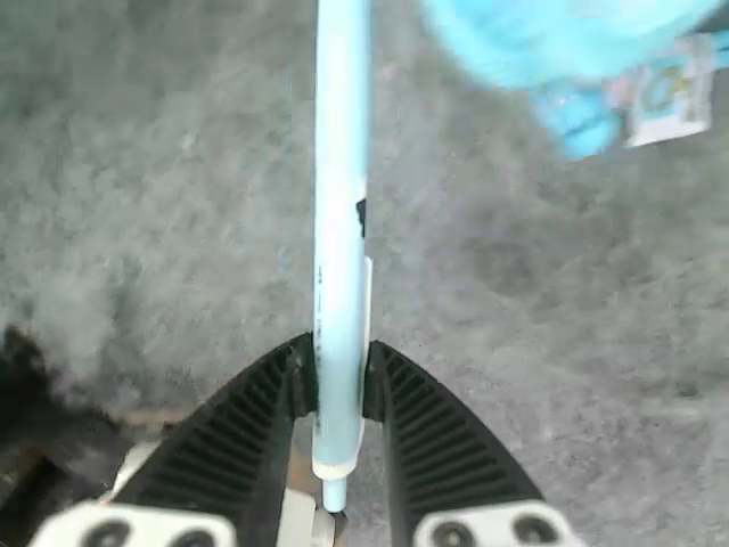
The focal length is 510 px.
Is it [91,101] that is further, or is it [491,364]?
[491,364]

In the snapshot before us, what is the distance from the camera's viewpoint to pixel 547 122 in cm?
16.8

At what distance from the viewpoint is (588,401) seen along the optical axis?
21.7 cm

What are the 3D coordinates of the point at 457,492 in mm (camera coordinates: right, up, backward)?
(13, -35, -84)

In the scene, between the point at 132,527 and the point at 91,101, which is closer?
the point at 132,527

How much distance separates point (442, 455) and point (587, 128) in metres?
0.12

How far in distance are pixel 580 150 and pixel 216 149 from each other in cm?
12.2

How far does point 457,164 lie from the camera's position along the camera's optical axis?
0.17 m

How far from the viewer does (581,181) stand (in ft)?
0.58

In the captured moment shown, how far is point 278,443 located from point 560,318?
0.14 meters

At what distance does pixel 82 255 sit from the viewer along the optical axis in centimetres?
19.1

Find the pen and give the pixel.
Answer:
(338,229)

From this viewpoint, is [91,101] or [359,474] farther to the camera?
[359,474]

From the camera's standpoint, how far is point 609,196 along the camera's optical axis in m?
0.18

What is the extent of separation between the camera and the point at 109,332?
0.20m

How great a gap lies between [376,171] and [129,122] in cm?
8.3

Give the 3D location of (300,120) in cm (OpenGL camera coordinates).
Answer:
(-2.5, 5.0, -16.9)

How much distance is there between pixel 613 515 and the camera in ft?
0.81
